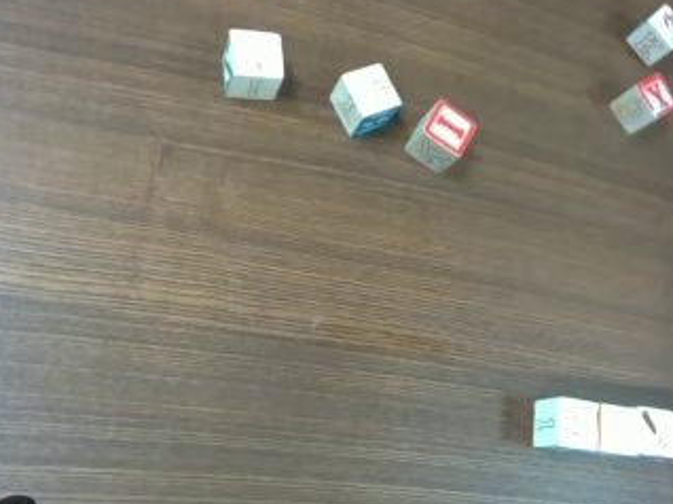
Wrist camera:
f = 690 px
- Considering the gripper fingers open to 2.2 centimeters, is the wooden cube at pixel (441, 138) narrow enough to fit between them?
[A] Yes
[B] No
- B
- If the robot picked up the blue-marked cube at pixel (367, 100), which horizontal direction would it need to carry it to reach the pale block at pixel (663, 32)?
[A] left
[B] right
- B
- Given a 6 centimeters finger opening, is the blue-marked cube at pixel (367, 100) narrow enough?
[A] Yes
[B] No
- A
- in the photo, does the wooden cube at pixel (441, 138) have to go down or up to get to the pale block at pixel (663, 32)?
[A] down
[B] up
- B
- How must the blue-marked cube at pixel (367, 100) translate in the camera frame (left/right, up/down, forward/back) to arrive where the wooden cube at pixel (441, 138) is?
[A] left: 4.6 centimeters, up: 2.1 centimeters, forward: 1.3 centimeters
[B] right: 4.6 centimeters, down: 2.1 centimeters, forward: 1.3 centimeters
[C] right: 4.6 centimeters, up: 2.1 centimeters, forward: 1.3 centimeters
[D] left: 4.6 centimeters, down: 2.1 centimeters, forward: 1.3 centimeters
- B
